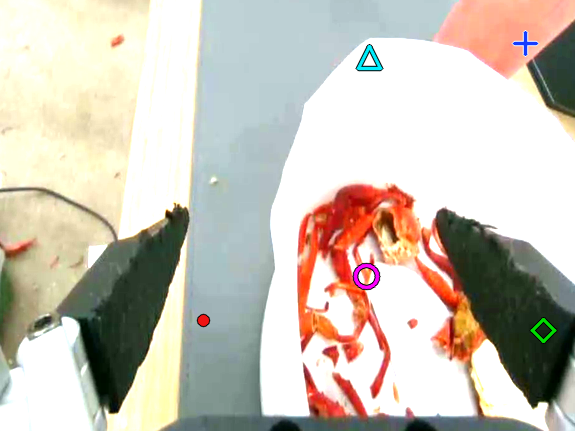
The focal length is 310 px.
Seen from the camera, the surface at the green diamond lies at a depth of 3.1 inches.
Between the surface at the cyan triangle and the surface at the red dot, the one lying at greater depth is the surface at the red dot.
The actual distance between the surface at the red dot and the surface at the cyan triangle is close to 5.3 inches.
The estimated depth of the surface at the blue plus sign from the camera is 8.7 inches.
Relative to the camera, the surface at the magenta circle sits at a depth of 8.3 inches.
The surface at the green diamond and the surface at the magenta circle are 5.2 inches apart.
